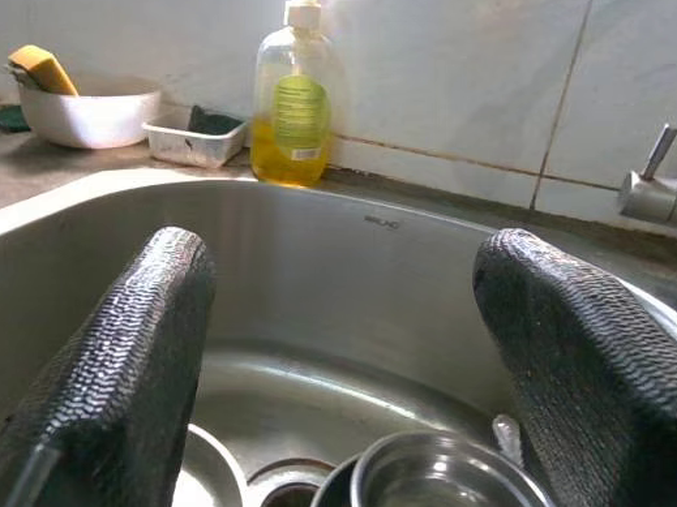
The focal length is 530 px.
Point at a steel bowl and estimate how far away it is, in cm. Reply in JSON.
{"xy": [432, 476], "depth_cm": 39.7}
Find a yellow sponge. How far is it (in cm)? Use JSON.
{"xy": [31, 59], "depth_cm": 45.6}
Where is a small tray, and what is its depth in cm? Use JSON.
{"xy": [179, 145], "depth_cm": 47.2}
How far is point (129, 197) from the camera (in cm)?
42.2
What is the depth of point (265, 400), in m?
0.482
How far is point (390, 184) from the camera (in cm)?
49.0
